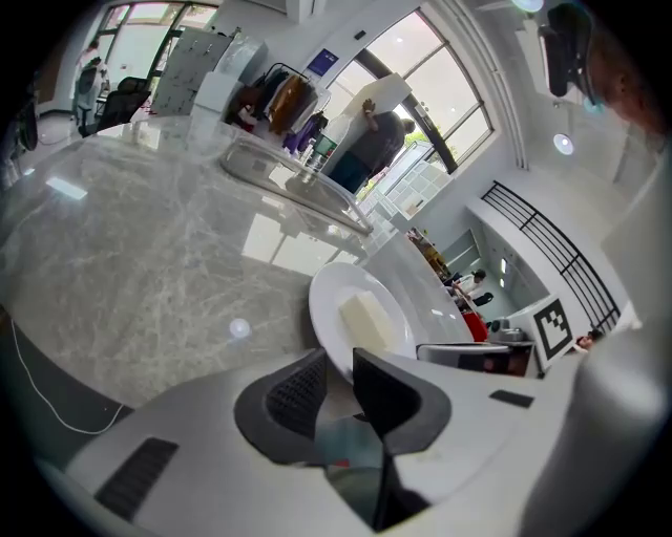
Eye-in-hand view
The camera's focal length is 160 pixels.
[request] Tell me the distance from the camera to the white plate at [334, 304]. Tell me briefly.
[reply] Depth: 14.3 cm.
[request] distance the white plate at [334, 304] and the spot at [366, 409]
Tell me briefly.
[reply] 8.7 cm or so.
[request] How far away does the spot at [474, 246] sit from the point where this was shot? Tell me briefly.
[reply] 476.7 cm or so.
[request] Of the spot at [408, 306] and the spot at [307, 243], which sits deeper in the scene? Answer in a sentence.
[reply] The spot at [408, 306] is deeper.
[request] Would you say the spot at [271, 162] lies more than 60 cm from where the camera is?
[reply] nope
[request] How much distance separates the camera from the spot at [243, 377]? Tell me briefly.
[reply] About 5.9 cm from the camera.
